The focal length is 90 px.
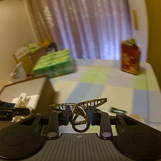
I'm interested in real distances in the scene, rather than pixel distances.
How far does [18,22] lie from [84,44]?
1.489 m

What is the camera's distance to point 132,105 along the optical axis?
320 millimetres

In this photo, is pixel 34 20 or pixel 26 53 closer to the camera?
pixel 26 53

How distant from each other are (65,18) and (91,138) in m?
1.645

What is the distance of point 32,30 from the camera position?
169.4 centimetres

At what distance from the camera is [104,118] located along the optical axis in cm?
7.9

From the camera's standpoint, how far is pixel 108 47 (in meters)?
1.405

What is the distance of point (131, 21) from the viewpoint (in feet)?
3.120

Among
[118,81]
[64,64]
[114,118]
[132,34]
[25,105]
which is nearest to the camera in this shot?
[114,118]

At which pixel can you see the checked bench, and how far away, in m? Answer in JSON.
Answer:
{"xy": [104, 89], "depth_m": 0.428}

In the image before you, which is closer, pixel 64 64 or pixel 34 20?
pixel 64 64

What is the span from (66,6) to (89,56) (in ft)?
3.268

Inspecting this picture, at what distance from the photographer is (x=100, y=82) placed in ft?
1.542

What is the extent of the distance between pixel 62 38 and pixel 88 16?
24.37 inches

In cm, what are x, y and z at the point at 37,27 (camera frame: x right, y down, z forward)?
(-91.5, -117.0, 161.2)

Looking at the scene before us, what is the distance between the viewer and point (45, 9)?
4.179ft

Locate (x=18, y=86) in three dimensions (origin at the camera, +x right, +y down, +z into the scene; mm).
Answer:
(-354, 30, 448)

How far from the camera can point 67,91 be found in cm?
46.8
